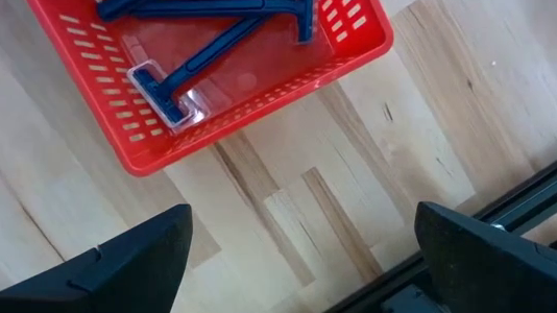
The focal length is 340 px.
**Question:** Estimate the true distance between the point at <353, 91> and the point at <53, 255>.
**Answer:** 23.7 cm.

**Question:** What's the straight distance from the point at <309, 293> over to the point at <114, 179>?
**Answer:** 16.1 cm.

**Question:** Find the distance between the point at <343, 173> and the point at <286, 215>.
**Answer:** 5.0 cm.

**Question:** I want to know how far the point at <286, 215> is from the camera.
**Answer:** 24.0 cm.

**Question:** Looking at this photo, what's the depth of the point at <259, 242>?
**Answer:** 24.1 cm.

